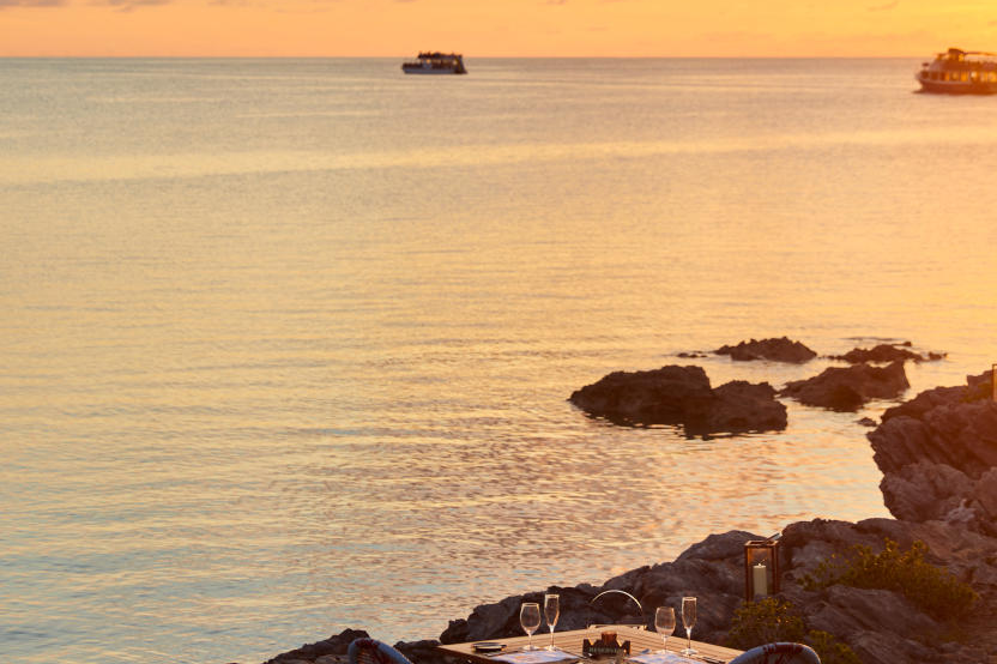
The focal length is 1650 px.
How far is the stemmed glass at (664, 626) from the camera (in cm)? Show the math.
Endpoints: (667, 606), (667, 651)
Real size: about 28.1 cm
Size in the image = 651 - 606 = 45 px
Depth = focal length * real size / size in the image = 1650 * 28.1 / 45 = 1030.3 cm
